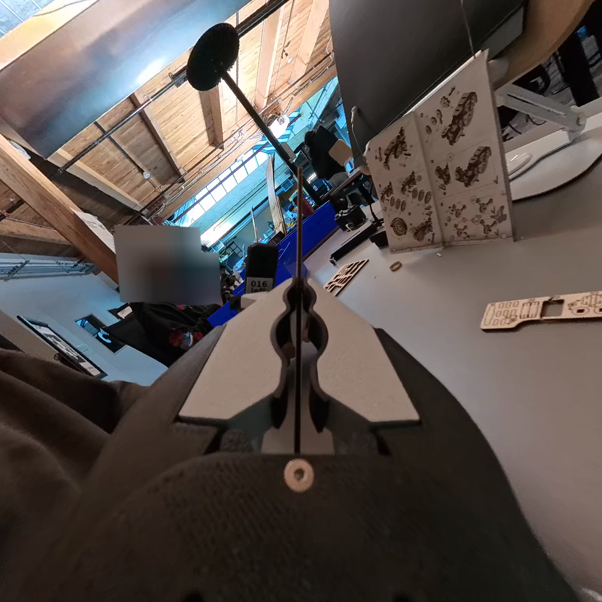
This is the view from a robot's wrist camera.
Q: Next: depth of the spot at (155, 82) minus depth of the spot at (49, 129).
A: About 4.5 feet.
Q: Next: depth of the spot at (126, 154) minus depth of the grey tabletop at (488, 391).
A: About 13.2 feet.
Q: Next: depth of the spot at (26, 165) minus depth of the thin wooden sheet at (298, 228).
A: About 5.2 feet.
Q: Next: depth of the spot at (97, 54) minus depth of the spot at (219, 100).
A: About -8.4 feet.
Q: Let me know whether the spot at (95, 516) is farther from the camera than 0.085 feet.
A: Yes.
